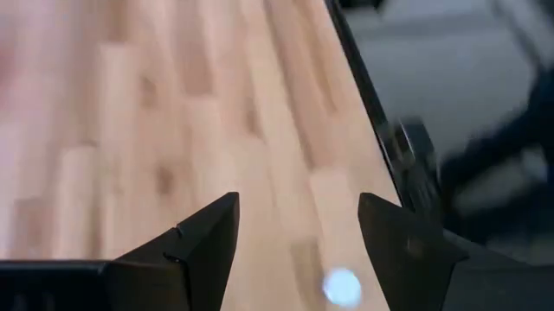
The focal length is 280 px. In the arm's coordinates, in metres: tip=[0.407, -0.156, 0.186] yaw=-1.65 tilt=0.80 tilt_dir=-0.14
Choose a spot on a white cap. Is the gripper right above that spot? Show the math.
White cap: at (341, 283)
Where the gripper would land: (277, 260)
Gap right in the picture ≈ 0.066 m
Gap up in the picture ≈ -0.022 m
Picture right, in the arm's axes = (cos(yaw), sin(yaw)) = (cos(-1.65), sin(-1.65)) = (-0.079, -0.997)
Picture up, in the arm's axes = (-sin(yaw), cos(yaw)) = (0.997, -0.079)
Move = gap right × picture right + gap up × picture up = 0.066 × (-0.079, -0.997) + (-0.022) × (0.997, -0.079) = (-0.027, -0.064) m
Goal = tip + move = (0.407, -0.156) + (-0.027, -0.064) = (0.380, -0.220) m
Distance to move = √((-0.027)² + (-0.064)²) = 0.069 m
Lined up (within 0.02 m)? 0.069 ≥ 0.02, so no
